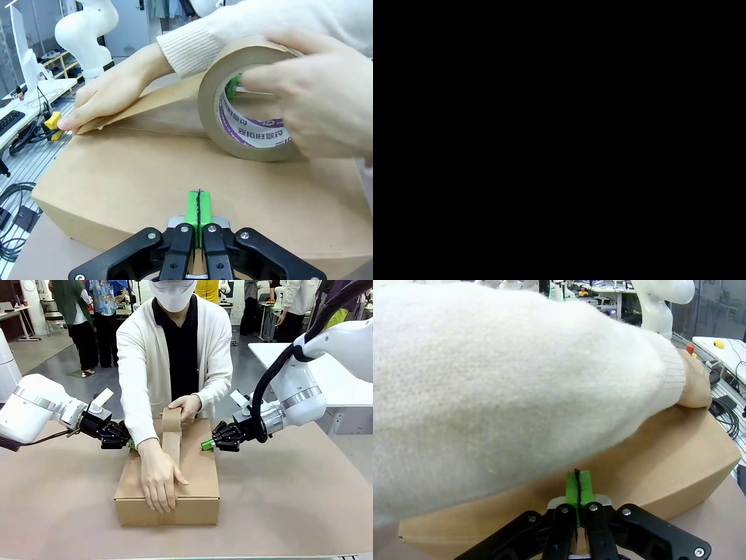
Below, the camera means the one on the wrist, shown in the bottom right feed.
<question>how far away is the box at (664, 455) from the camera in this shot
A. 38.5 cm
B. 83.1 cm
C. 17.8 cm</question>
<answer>C</answer>
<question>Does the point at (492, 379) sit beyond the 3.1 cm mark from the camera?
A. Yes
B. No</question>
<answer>A</answer>
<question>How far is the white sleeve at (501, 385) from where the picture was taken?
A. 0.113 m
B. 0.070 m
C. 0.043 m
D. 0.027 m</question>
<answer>B</answer>
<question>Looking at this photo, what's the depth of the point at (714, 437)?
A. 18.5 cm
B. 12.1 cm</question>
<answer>A</answer>
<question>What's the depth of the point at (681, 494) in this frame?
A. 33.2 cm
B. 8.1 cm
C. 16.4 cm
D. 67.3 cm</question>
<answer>C</answer>
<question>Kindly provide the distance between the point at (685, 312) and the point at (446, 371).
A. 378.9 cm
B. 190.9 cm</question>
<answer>A</answer>
